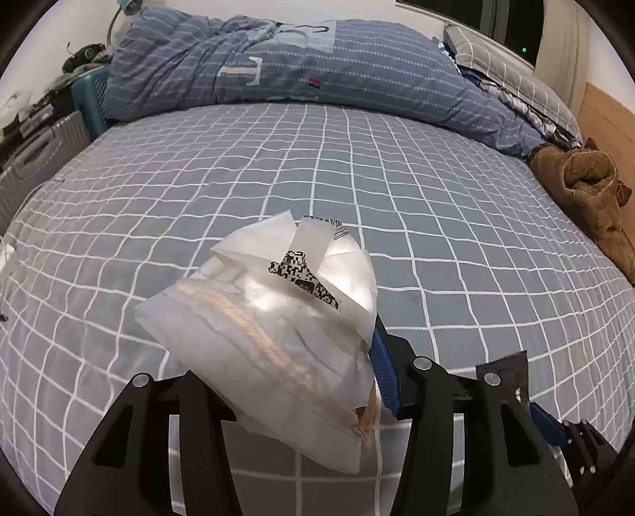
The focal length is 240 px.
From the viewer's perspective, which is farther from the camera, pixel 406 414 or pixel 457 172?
pixel 457 172

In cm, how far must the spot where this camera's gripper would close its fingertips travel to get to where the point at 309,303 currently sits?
4.5

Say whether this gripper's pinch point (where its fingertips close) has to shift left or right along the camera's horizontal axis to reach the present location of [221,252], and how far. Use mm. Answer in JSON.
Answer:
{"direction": "left", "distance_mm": 39}

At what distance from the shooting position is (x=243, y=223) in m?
0.23

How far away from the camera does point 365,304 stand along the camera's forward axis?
0.303 ft

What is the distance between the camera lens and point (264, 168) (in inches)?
12.45

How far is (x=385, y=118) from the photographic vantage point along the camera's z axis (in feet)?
1.80

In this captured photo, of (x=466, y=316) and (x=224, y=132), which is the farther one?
(x=224, y=132)

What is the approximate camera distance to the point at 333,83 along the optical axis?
50.6cm

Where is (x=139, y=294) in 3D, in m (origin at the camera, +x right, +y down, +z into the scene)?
(-0.147, 0.028, 0.165)

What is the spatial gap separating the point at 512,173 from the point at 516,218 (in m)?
0.28

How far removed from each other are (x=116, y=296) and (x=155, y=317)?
0.481ft

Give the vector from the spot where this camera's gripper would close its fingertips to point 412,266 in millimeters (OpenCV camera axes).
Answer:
(89, -29, 82)

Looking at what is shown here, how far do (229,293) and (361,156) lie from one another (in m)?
0.35

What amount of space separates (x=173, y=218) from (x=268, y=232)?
0.615 ft

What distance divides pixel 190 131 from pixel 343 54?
421mm

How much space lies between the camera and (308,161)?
33.8cm

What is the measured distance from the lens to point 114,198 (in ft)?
0.84

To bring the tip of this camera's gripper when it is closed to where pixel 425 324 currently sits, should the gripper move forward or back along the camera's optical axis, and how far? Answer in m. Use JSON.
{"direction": "forward", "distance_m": 0.043}

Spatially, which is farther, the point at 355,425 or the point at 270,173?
the point at 270,173

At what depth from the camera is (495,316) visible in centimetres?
17.7

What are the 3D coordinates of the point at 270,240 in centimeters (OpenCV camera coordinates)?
(-1.9, -0.9, 10.4)

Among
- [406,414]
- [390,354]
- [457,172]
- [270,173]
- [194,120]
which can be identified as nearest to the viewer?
[406,414]

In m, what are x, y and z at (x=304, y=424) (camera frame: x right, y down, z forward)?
(-0.004, 0.056, 0.071)

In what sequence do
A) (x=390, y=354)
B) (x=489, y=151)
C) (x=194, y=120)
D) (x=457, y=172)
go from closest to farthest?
(x=390, y=354) → (x=457, y=172) → (x=194, y=120) → (x=489, y=151)

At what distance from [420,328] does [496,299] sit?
0.10 meters

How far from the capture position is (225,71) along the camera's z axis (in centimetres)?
48.8
